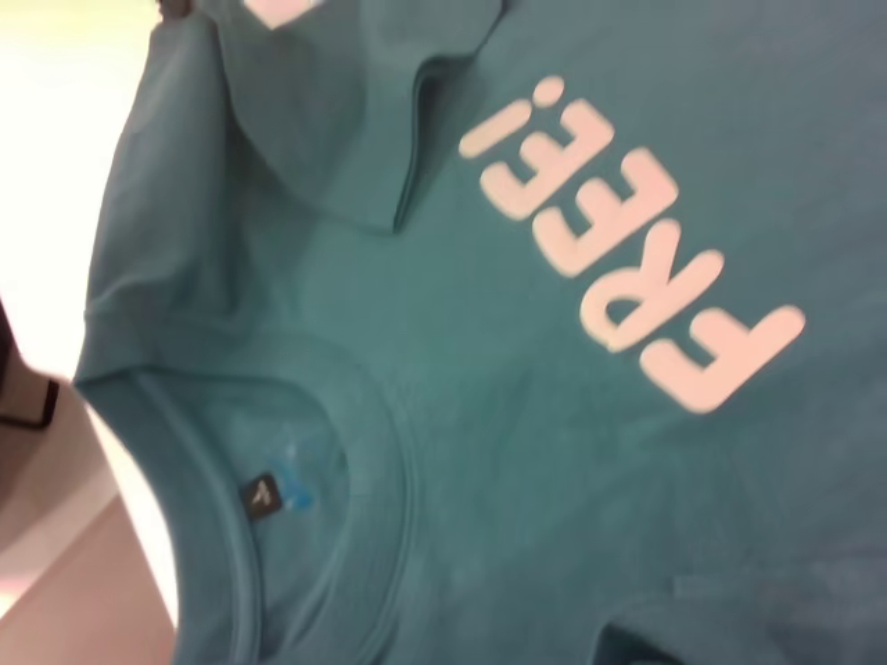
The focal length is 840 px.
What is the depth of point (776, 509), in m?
0.256
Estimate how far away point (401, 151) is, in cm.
39.5
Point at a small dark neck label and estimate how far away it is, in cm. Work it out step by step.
Pixel: (259, 495)
Opposite edges: (254, 479), (268, 514)
Apparent span = √((268 - 254)² + (514 - 479)²) = 38 px
Physical span ≈ 1.5 cm
Depth = focal length × physical span / apparent span = 840 × 1.5 / 38 = 33.2 cm
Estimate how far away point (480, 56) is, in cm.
40.0
